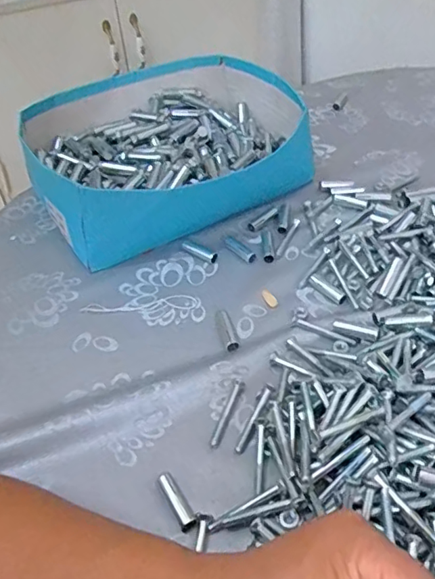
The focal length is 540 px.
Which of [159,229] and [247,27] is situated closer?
[159,229]

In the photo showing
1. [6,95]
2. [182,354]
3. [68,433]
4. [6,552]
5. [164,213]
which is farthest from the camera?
[6,95]

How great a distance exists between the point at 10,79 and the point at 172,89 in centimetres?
63.4

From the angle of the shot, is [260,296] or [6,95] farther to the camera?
[6,95]

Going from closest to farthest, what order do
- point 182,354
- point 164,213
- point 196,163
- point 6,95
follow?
point 182,354
point 164,213
point 196,163
point 6,95

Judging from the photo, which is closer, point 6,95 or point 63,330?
point 63,330

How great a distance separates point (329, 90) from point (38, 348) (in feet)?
1.855

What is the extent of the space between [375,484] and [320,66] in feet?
3.816

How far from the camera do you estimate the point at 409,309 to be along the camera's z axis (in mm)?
464

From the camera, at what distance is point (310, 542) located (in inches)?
9.83

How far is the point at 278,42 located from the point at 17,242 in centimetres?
100.3

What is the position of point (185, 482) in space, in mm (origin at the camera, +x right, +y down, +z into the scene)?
(-21, 133, 382)

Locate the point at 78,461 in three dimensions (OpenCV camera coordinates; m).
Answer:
(-0.098, 0.122, 0.395)

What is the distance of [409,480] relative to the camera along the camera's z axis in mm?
348

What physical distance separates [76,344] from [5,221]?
0.218m

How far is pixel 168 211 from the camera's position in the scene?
1.680ft

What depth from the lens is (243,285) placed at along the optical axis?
0.514m

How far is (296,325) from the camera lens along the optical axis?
18.24 inches

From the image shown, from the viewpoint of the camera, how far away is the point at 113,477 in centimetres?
38.9

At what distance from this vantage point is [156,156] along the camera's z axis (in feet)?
1.933

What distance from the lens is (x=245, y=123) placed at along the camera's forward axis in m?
0.673

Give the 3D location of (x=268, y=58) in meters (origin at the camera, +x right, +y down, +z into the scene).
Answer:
(0.131, -0.589, 1.338)

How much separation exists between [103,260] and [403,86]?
52.6 centimetres
